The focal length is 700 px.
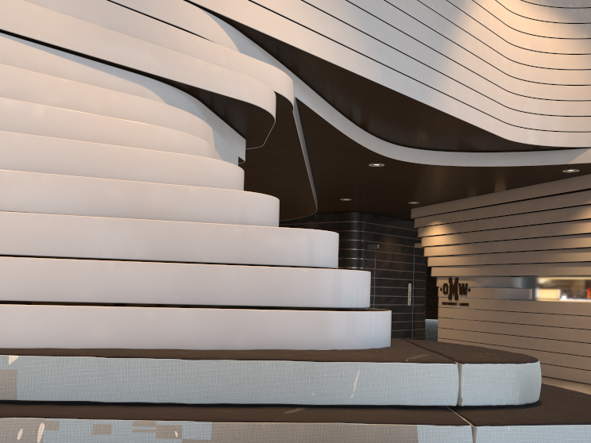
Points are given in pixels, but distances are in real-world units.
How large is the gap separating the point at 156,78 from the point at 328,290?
1778mm

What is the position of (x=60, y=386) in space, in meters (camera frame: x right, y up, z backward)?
(-0.81, -0.57, -2.37)

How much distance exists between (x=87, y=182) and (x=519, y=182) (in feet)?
25.8

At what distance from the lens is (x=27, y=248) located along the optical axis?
8.98 feet

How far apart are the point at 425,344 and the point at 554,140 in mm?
5671

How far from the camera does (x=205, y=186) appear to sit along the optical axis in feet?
11.3

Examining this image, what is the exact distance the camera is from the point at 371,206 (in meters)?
13.0

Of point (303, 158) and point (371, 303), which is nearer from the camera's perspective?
point (303, 158)

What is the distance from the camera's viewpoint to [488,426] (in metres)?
2.33

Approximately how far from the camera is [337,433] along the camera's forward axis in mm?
2270

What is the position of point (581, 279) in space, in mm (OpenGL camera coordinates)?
(4014, -819, -9990)

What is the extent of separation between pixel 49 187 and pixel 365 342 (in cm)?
148

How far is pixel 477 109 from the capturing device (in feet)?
24.2

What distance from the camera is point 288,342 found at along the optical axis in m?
2.84

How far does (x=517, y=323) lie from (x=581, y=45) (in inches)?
165

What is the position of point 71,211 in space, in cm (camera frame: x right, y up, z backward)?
(-95, 4, -293)

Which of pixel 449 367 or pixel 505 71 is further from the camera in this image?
pixel 505 71

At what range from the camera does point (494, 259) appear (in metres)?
11.0

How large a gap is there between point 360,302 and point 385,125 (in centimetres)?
448

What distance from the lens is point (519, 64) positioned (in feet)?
26.8

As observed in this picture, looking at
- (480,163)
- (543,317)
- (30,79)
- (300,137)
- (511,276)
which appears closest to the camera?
(30,79)

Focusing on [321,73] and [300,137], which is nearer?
[321,73]

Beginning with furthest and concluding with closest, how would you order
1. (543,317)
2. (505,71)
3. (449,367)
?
(543,317), (505,71), (449,367)
